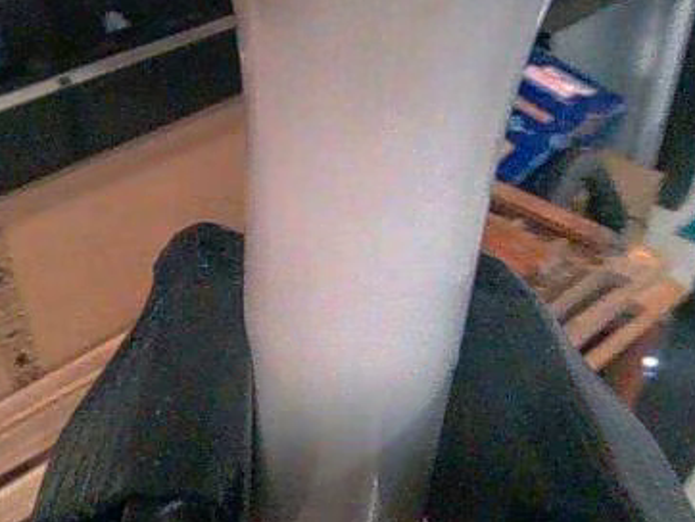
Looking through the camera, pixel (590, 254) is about 71.5 centimeters away.
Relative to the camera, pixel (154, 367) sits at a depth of 6.3 centimeters.
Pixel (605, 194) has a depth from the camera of 98.2 centimeters.
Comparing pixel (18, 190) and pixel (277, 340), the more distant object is pixel (18, 190).
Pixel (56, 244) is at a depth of 56.3 centimeters.
